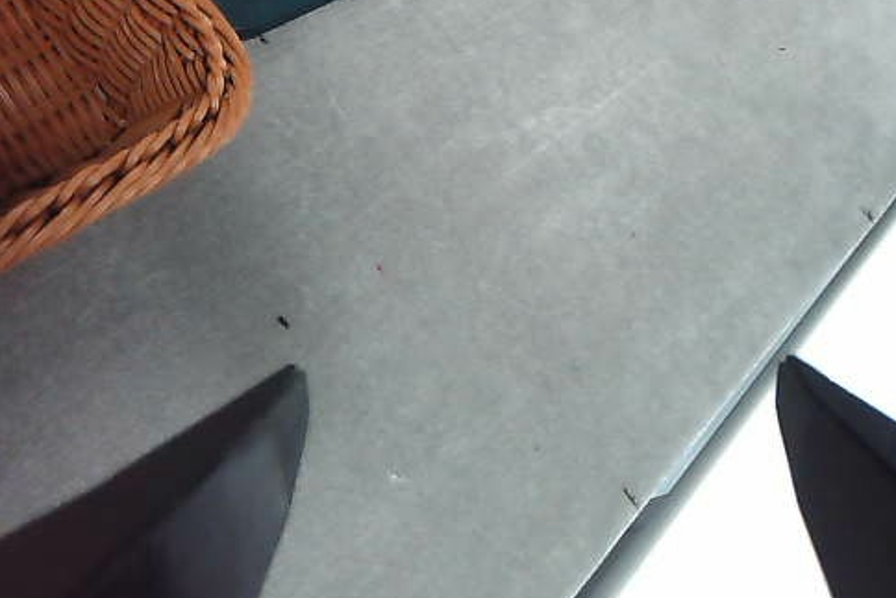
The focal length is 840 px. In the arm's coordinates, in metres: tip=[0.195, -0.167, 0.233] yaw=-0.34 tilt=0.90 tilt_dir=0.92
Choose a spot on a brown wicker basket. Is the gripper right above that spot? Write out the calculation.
Brown wicker basket: at (117, 71)
Going straight down, the gripper lands at: (336, 529)
Error right in the picture ≈ -0.100 m
Error up in the picture ≈ 0.149 m
Picture right, in the arm's axes = (cos(yaw), sin(yaw)) = (cos(-0.34), sin(-0.34)) = (0.943, -0.333)
Picture up, in the arm's axes = (-sin(yaw), cos(yaw)) = (0.333, 0.943)
Move = error right × picture right + error up × picture up = -0.100 × (0.943, -0.333) + 0.149 × (0.333, 0.943) = (-0.045, 0.174) m
New position = tip + move = (0.195, -0.167) + (-0.045, 0.174) = (0.150, 0.007) m
Length of the move = √((-0.045)² + 0.174²) = 0.180 m
Lined up (within 0.02 m)? 0.180 ≥ 0.02, so no
